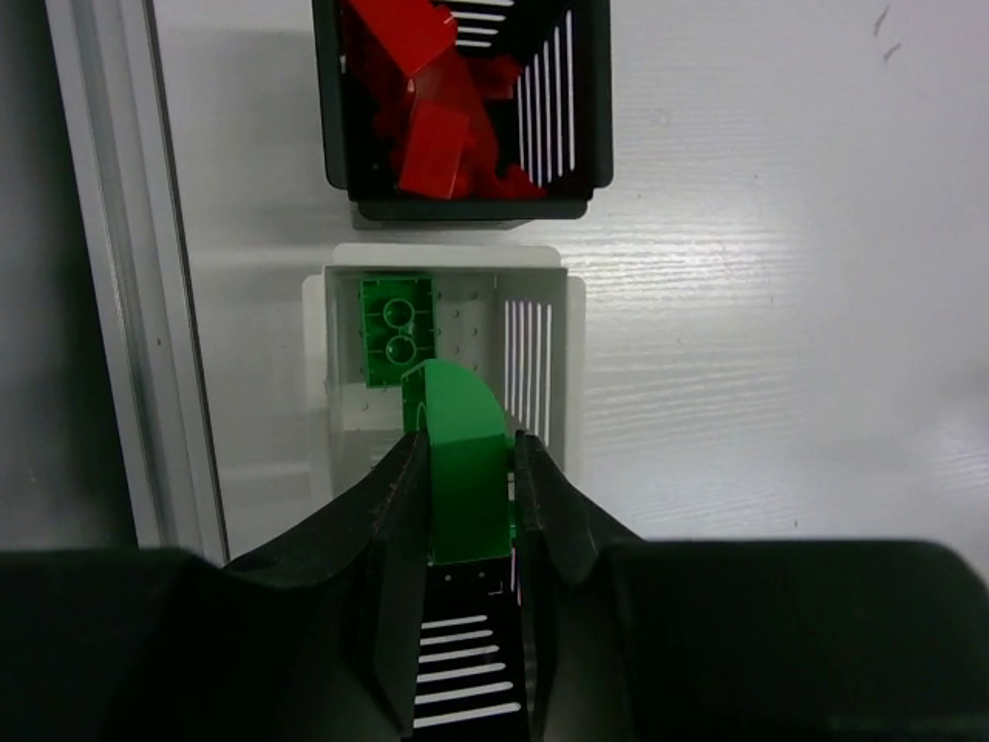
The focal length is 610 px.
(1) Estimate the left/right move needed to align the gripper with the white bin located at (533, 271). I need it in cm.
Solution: right by 1.8cm
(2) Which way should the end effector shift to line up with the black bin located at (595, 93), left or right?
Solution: right
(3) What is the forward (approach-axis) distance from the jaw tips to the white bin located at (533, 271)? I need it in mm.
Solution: 72mm
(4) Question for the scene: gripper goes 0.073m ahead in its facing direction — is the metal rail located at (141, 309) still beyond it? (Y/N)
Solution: Y
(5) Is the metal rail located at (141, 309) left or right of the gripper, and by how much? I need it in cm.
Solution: left by 16.5cm
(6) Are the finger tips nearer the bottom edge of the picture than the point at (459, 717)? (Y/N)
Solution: N
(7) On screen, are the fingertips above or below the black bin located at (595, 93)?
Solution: below
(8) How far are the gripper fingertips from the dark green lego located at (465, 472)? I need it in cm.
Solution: 1.0cm
